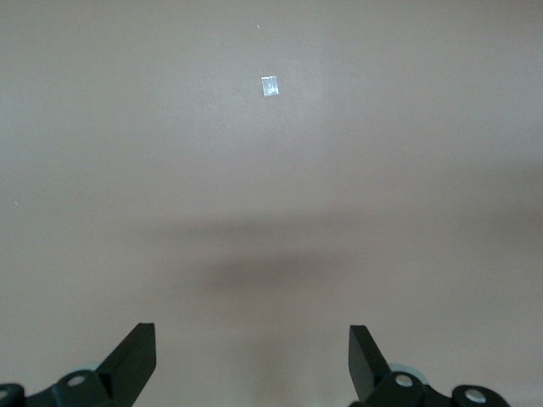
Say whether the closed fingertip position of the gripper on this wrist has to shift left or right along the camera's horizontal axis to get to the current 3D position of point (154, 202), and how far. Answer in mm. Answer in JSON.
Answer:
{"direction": "left", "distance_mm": 193}

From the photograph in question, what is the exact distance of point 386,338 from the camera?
2.041ft

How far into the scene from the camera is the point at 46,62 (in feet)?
1.683

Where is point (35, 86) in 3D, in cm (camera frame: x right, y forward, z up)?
(-38.1, 51.9, 19.2)

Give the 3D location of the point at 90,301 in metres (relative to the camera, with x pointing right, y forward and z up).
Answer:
(-0.333, 0.591, -0.171)

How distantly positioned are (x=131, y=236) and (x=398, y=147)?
1.589ft

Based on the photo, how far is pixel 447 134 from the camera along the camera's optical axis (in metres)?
0.554

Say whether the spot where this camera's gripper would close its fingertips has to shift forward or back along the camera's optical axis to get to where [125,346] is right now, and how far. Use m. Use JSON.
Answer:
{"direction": "back", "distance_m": 0.039}

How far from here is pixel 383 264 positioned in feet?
1.948

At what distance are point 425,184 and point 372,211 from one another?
10.2cm

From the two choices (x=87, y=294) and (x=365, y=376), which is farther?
(x=87, y=294)

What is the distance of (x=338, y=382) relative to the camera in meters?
0.638

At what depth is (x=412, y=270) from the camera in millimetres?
598

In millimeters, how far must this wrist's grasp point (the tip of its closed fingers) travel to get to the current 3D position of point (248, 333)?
481

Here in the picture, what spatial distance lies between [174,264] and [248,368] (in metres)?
0.246

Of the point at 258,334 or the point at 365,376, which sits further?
the point at 258,334

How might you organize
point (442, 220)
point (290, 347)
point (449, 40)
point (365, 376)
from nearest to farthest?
1. point (365, 376)
2. point (449, 40)
3. point (442, 220)
4. point (290, 347)

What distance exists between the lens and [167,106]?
20.94 inches

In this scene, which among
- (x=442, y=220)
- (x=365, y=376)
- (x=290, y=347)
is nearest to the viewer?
(x=365, y=376)

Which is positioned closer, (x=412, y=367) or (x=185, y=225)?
(x=185, y=225)

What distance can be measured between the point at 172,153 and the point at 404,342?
551 mm

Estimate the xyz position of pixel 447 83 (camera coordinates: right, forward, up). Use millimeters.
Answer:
(286, 538, 204)

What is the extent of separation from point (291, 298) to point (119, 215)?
1.103 feet

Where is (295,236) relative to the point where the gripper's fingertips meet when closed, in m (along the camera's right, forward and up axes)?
(0.048, 0.415, 0.010)

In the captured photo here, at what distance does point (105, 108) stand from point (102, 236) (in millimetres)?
218

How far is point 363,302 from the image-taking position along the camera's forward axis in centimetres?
60.7

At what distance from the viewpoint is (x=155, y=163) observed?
0.548 m
